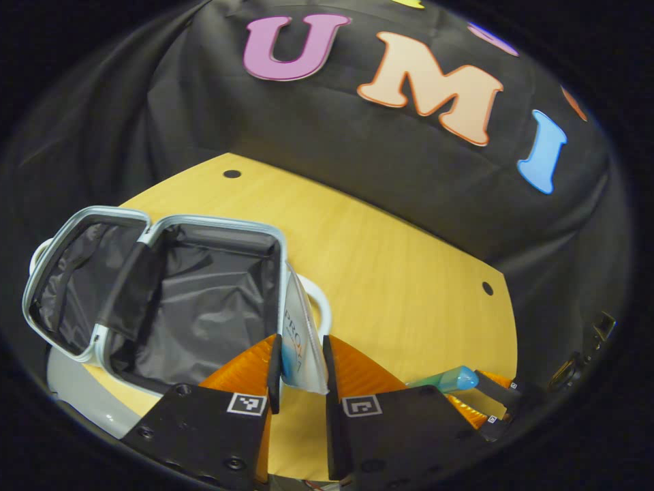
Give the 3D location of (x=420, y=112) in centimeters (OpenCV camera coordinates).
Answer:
(23.4, -36.0, 39.9)

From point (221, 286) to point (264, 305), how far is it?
0.256 feet

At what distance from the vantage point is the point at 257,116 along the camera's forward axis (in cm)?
52.4

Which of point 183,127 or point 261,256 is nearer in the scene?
point 261,256

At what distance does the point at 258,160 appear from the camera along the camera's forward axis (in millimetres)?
650

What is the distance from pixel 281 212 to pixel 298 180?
19.9 centimetres

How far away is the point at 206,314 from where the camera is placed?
0.870ft

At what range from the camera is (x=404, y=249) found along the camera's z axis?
0.53 m

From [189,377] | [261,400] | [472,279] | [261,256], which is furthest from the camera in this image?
[472,279]

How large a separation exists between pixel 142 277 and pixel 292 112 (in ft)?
1.84

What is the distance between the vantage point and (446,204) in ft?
1.75

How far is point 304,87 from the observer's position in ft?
1.37

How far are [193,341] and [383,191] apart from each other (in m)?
0.59

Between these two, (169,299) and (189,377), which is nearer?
(189,377)

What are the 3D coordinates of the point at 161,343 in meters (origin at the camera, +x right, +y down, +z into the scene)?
(-0.223, 0.153, 0.206)

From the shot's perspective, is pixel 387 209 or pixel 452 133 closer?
pixel 452 133

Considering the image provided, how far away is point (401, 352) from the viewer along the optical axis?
32.0cm

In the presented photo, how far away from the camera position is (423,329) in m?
0.36

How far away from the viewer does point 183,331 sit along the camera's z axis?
0.23m

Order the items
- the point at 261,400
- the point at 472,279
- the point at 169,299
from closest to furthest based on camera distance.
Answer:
the point at 261,400, the point at 169,299, the point at 472,279

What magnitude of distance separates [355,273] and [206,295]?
0.910 feet

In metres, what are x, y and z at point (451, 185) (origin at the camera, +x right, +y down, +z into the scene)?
(0.331, -0.177, 0.490)

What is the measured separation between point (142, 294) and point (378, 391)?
0.32 m
